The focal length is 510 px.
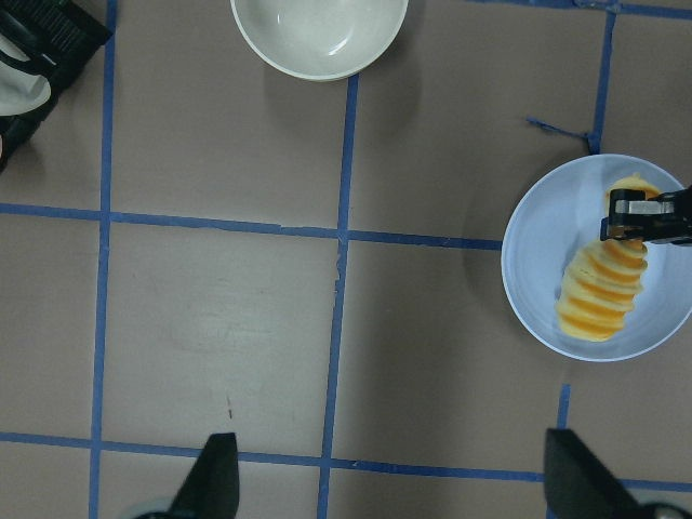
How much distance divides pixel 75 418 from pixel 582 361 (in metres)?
0.534

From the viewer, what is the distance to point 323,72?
0.456 meters

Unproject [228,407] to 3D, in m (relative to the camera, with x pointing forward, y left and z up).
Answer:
(0.528, 0.132, -0.156)

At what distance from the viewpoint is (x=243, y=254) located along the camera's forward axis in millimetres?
508

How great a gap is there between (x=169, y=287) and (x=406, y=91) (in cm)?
30.5

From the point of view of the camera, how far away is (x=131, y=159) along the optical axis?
497 millimetres

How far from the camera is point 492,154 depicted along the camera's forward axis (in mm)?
496

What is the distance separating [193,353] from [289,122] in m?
0.253

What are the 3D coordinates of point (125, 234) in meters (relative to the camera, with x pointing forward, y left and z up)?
(0.506, 0.229, 0.024)

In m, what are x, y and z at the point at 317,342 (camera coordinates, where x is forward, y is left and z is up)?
(0.519, 0.039, -0.086)

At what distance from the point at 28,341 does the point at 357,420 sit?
0.349m

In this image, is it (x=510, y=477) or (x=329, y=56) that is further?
(x=510, y=477)

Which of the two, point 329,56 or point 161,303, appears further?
point 161,303

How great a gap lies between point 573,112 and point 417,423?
0.349 metres

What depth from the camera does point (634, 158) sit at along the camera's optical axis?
472mm

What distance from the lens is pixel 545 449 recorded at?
5.46 inches

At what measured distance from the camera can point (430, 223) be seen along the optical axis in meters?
0.504

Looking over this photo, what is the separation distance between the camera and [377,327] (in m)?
0.517

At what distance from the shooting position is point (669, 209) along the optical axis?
376 millimetres

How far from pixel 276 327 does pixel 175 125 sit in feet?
0.727
